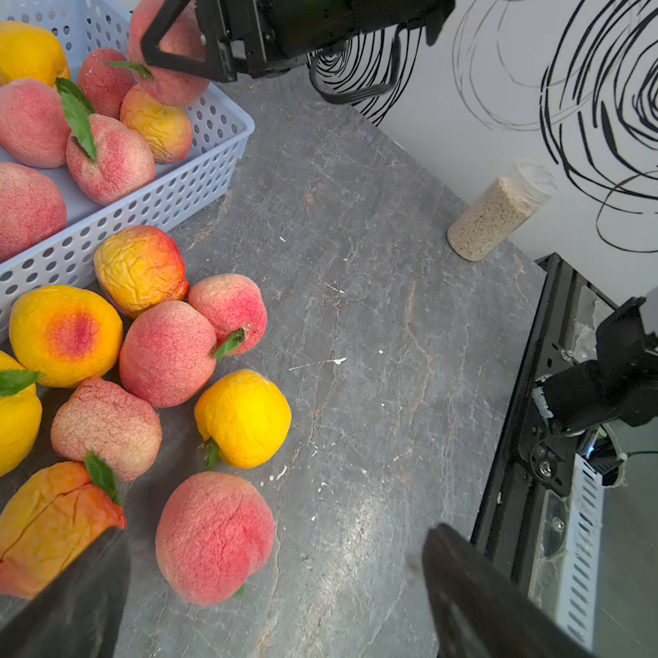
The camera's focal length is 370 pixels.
To tow the pink peach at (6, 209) closer to the centre of the photo, which side of it should the rope be tied to, right or left? Answer in JSON.
=> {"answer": "right"}
In the unaltered camera image, is the pink peach to the left or right of the gripper? Answer in JSON.
=> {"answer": "left"}
